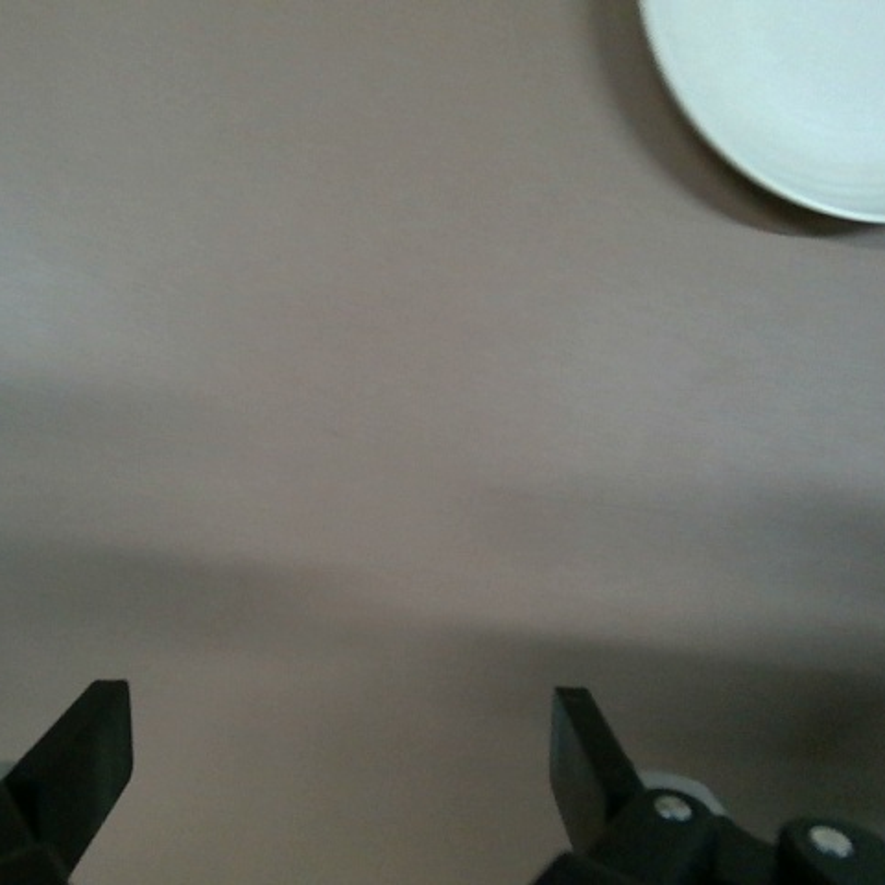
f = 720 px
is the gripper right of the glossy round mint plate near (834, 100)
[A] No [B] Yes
A
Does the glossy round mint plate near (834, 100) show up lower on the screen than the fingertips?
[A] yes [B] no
B
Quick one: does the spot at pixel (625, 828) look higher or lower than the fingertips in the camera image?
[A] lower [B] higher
A
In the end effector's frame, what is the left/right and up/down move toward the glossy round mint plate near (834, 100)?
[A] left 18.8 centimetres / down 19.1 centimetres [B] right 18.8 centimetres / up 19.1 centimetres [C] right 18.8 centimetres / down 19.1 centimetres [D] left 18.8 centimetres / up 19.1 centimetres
B
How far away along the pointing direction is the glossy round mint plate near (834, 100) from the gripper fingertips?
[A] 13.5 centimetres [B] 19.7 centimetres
A
